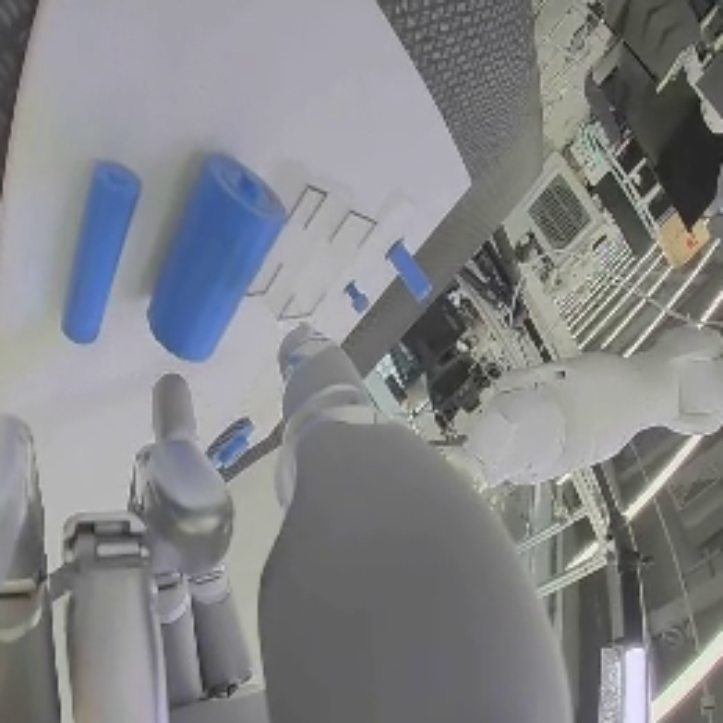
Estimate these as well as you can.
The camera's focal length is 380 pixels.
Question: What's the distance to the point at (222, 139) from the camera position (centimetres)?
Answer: 12.2

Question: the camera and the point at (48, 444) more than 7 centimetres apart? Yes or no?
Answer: yes

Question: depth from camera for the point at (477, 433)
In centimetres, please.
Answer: 43.8

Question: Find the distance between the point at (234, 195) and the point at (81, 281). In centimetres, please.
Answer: 5.1

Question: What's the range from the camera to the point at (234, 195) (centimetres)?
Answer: 11.0

